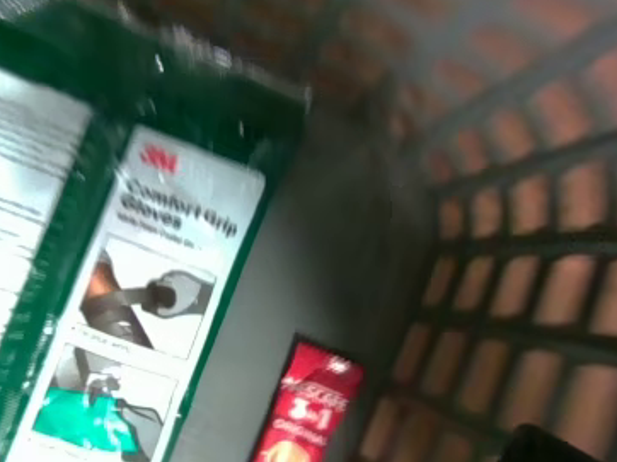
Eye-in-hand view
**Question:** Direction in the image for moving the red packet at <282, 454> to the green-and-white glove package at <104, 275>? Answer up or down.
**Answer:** Up

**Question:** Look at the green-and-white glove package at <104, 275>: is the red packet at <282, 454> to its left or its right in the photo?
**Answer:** Right

